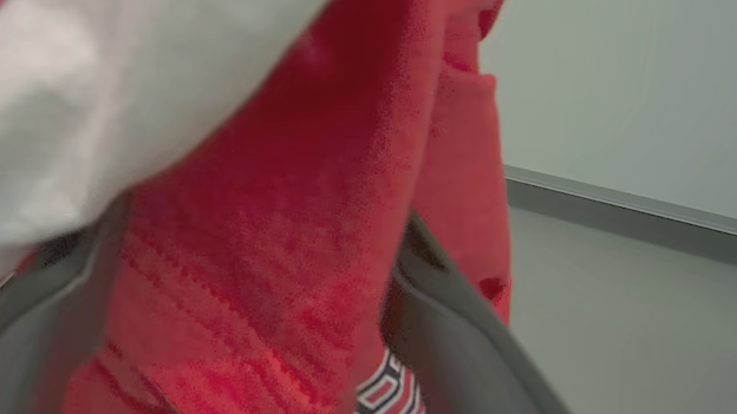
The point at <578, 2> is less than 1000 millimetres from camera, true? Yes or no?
Yes

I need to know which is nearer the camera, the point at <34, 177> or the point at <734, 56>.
The point at <34, 177>

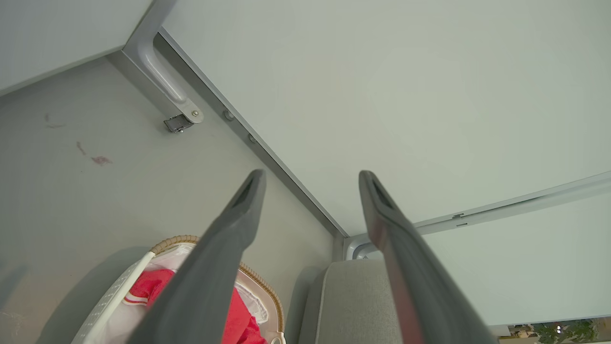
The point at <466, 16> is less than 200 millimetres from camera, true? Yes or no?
No

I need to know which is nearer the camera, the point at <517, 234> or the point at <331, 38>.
The point at <331, 38>

